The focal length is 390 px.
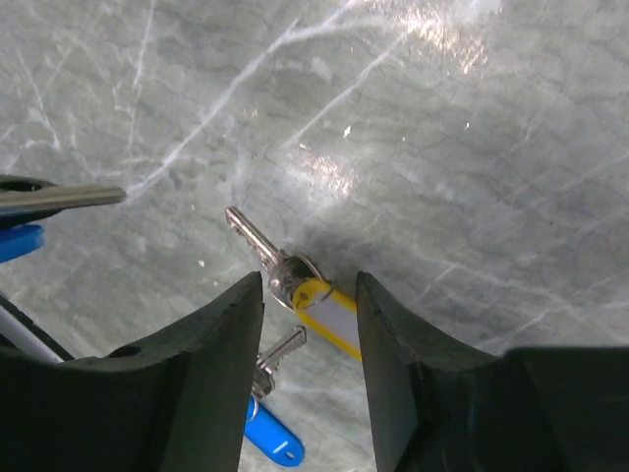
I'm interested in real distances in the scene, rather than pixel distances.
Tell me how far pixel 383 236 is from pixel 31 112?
0.587ft

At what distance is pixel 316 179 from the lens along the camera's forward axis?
14.6 centimetres

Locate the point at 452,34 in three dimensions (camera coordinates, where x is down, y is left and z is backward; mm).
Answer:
(-61, -40, -117)

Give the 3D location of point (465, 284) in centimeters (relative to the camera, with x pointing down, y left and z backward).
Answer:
(1.8, -5.1, -13.8)

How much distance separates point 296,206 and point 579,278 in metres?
0.10

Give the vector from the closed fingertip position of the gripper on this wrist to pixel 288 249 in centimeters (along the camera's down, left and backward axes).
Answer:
(-1.2, 0.8, -0.9)

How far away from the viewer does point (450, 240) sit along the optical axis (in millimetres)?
135

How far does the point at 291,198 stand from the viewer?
0.497 ft

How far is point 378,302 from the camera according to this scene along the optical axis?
110 millimetres

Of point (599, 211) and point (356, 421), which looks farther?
point (356, 421)

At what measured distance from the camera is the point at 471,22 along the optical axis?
11.5 centimetres

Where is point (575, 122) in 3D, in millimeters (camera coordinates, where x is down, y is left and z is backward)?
(-33, -75, -113)

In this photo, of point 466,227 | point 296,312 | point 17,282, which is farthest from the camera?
point 17,282

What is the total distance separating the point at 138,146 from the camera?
0.17 m

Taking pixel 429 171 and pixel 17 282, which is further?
pixel 17 282

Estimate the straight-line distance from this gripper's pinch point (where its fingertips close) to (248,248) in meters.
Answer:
0.03

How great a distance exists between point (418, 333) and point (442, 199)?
0.06 metres

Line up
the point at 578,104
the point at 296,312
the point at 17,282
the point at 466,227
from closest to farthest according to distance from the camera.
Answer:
the point at 578,104 < the point at 466,227 < the point at 296,312 < the point at 17,282

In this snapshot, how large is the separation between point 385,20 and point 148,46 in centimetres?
9.5

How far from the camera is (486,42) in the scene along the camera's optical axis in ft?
0.38

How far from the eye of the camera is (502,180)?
0.12 meters

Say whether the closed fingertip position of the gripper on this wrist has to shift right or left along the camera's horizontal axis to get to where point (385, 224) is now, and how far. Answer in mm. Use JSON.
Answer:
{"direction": "right", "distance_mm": 29}

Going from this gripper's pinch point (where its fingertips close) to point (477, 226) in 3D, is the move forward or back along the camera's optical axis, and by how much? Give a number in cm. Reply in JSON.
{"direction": "back", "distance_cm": 1.8}

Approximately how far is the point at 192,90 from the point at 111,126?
1.85 inches

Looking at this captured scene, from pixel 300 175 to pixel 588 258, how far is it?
0.332 ft

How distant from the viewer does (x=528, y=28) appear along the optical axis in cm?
11.1

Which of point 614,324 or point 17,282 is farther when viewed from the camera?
point 17,282
